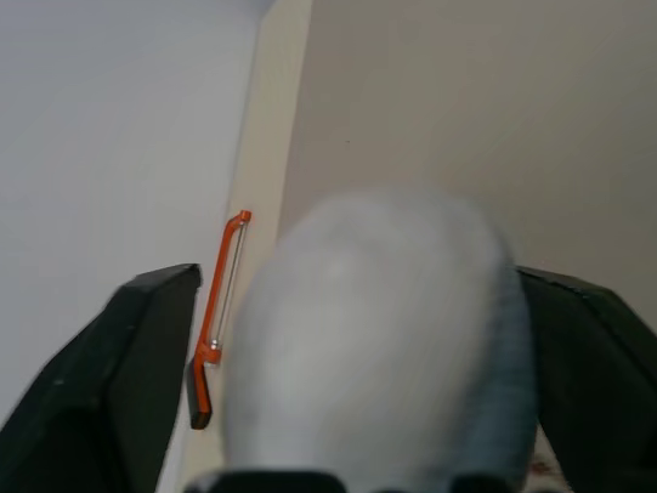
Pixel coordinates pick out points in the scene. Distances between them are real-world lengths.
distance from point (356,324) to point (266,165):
17.7 in.
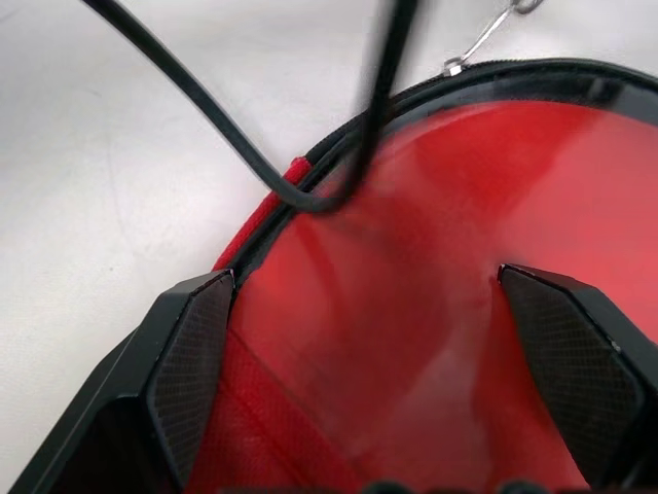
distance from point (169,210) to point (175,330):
2.6 in.
